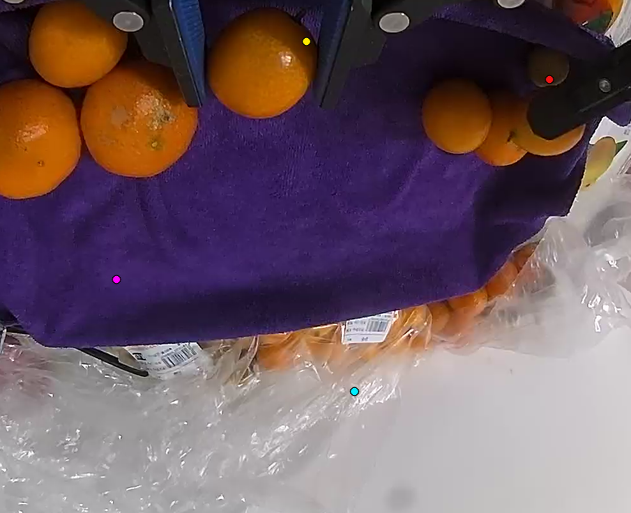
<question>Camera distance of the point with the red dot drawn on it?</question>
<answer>16.2 centimeters</answer>
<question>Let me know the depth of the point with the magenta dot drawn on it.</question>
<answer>20.6 centimeters</answer>
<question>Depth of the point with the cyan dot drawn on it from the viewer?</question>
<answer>36.4 centimeters</answer>
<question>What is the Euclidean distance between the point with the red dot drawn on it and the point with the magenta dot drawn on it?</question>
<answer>26.1 centimeters</answer>
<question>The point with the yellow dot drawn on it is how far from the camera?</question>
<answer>9.8 centimeters</answer>
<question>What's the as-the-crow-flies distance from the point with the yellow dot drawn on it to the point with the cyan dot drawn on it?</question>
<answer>32.9 centimeters</answer>
